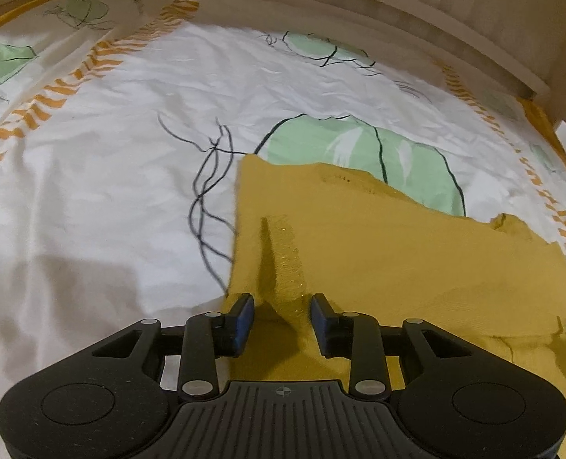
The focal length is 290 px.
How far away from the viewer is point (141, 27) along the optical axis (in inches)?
18.62

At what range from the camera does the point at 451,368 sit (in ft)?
0.202

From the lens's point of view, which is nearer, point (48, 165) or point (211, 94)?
point (48, 165)

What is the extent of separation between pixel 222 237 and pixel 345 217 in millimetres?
92

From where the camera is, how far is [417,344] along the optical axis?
0.078 meters

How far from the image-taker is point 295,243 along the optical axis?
0.184m

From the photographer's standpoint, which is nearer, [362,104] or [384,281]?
[384,281]

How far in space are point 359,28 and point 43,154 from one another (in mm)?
861

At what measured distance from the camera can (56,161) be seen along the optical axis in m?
0.187

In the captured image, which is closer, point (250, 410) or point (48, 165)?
point (250, 410)

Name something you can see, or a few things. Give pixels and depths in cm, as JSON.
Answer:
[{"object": "bed", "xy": [110, 150], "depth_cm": 21.0}]

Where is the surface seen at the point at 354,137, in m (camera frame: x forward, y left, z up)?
(0.294, -0.076, 0.098)

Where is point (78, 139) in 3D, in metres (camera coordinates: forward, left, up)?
(0.211, 0.187, 0.083)

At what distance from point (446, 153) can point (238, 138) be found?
0.800ft

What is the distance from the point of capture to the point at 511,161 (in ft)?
1.315

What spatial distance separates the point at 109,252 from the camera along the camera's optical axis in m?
0.151

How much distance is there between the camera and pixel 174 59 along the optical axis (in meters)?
0.369

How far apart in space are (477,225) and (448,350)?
21.4 centimetres
